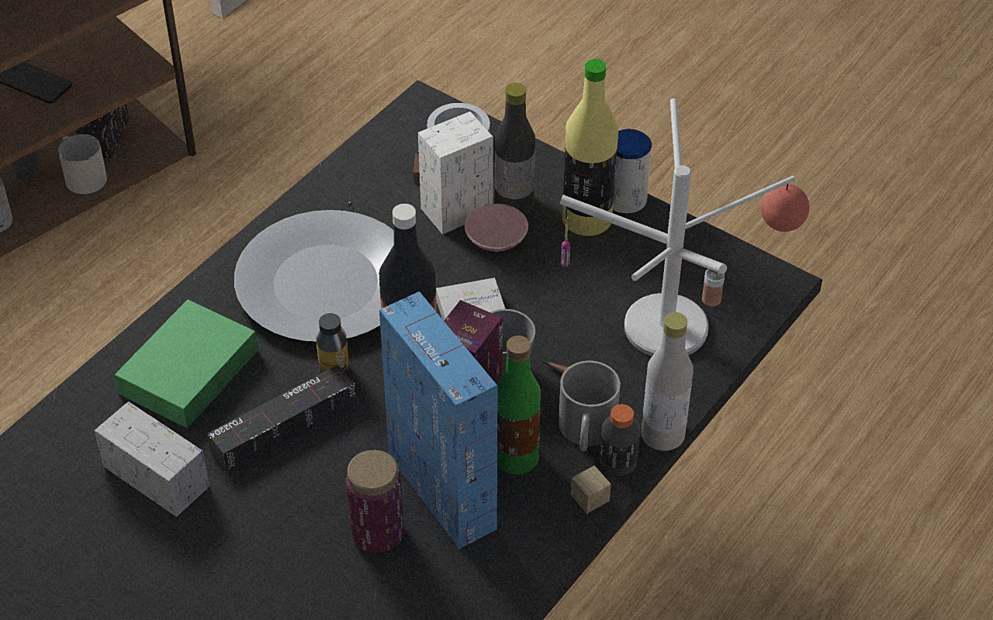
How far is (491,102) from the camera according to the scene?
13.346ft

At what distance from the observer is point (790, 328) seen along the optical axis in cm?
361.3

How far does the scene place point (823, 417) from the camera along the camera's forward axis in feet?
11.358

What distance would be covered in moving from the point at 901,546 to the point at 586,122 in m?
1.125

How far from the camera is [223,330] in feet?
8.417

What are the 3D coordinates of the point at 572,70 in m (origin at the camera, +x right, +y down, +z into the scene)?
(0.172, -0.544, 4.142)

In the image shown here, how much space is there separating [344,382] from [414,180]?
44.4 centimetres

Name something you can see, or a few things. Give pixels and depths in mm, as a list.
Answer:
- ball (785, 208): 2479 mm
- box (152, 458): 2367 mm

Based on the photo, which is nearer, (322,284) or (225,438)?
(225,438)

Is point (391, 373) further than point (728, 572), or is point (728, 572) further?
point (728, 572)

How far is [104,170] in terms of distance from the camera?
12.626ft

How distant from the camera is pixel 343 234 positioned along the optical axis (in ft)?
8.991

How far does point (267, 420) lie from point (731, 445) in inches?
47.91

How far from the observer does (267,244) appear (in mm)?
2718

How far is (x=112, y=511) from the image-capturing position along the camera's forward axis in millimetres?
2407

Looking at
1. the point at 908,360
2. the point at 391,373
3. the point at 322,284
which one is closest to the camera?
the point at 391,373

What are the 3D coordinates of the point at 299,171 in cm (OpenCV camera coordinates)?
(-42.4, -29.8, 391.5)

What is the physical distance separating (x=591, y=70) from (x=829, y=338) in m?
1.235
